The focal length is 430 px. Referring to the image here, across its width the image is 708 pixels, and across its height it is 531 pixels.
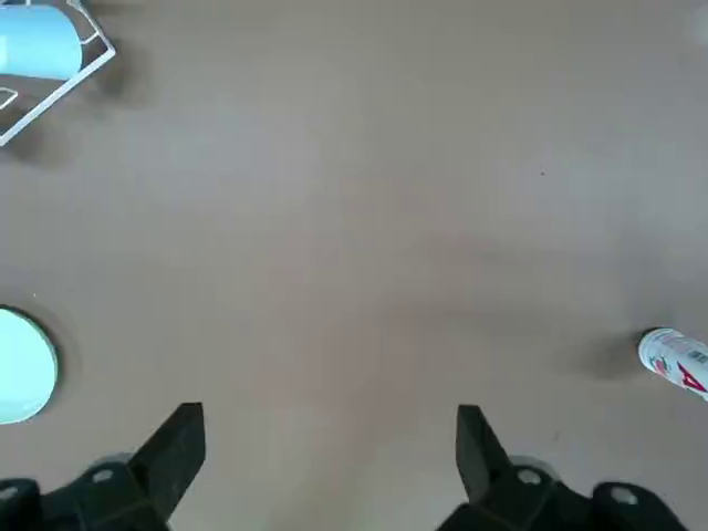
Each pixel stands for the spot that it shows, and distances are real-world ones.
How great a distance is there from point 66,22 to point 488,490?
61.4 centimetres

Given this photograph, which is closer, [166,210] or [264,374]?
[166,210]

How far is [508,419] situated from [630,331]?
8.79 inches

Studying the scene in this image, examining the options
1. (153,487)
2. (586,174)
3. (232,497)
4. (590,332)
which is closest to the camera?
(153,487)

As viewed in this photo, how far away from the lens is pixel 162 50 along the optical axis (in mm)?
570

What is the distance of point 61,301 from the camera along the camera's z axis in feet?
2.090

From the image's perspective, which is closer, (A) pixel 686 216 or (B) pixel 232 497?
(A) pixel 686 216

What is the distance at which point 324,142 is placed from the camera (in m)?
0.589

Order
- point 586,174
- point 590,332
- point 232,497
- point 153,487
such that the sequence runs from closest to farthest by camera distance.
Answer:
point 153,487 < point 586,174 < point 590,332 < point 232,497

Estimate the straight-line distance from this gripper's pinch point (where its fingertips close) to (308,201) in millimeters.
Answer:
476

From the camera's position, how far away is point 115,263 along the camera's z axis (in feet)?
2.051

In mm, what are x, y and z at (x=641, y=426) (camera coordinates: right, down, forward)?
(442, 240, 659)

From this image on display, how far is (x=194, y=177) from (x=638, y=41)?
2.044 feet

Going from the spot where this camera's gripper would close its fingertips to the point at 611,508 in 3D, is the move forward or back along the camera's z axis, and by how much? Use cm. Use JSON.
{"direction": "back", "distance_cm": 7.0}

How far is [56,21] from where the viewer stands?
0.468 metres

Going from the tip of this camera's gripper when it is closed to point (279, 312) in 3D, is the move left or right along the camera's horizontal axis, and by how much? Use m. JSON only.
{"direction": "left", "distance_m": 0.105}

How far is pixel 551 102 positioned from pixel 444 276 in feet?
0.902

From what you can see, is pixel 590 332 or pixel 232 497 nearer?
pixel 590 332

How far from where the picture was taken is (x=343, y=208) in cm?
60.5

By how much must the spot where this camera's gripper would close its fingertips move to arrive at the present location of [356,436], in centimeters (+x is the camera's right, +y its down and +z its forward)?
(1.0, 20.7, 51.4)

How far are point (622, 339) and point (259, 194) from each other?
57.2 cm

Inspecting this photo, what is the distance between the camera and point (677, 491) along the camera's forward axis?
67.8cm

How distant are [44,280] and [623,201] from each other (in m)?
0.844

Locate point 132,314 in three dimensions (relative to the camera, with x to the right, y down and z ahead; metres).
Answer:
(-0.335, 0.065, 0.639)

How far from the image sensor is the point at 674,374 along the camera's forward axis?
0.562 meters

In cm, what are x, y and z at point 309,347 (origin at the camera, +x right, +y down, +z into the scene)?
(-7.0, 11.4, 64.4)

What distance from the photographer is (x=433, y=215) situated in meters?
0.604
